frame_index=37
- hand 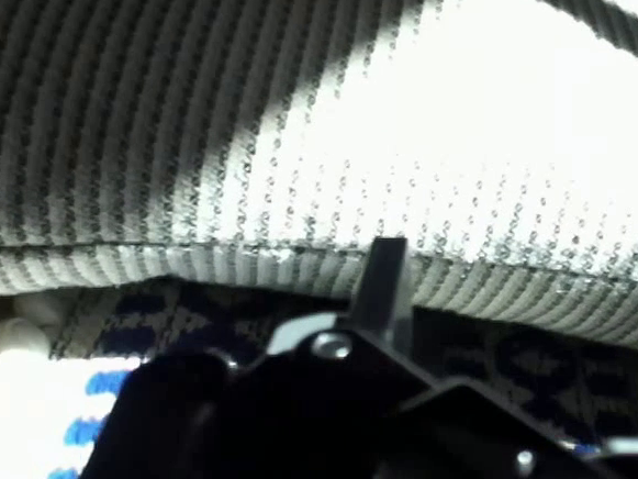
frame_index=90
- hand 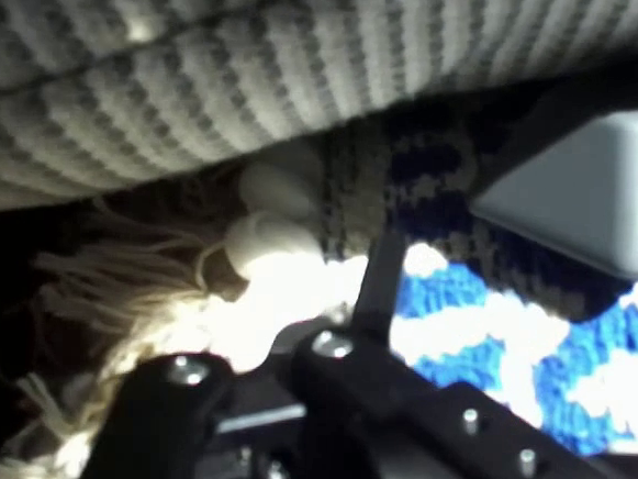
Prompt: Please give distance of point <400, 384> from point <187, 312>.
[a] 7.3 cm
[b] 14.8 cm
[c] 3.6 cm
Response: [a]

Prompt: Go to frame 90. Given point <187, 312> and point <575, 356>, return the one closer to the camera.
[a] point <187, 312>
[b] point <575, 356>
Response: [b]

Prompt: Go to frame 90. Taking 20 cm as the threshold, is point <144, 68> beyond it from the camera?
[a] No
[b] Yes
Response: [a]

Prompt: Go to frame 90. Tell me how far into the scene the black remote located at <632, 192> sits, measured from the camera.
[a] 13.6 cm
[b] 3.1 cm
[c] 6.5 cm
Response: [a]

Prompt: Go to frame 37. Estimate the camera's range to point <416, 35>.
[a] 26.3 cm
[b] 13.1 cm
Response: [a]

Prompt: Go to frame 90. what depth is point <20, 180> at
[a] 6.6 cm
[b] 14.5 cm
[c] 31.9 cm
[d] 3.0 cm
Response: [b]

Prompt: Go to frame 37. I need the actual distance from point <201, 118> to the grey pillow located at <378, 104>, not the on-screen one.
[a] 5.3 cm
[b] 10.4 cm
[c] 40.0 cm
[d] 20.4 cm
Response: [a]

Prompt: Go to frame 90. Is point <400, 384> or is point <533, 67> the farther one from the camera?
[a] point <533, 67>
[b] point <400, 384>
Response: [a]

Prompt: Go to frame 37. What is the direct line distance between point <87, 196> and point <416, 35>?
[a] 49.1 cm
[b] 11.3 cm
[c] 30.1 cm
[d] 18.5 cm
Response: [b]

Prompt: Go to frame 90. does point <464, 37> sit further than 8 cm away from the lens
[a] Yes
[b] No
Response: [a]

